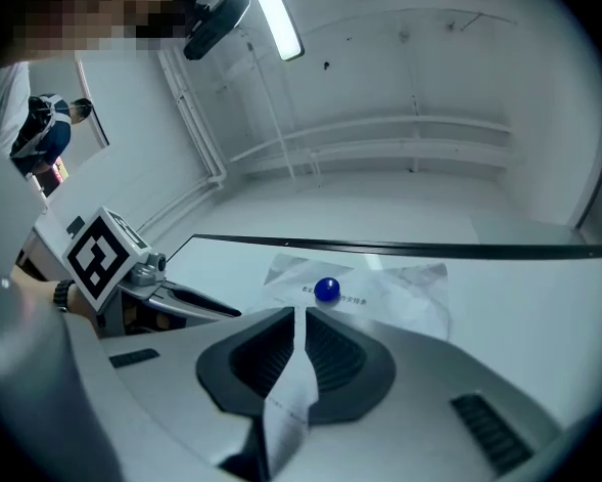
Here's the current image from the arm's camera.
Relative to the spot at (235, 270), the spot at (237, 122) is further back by 1.8 meters.
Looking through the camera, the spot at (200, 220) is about 2.0 meters away.
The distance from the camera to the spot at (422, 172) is 1.4 meters.
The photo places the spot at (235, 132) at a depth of 2.1 meters.
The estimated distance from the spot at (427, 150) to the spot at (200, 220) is 2.9 meters.
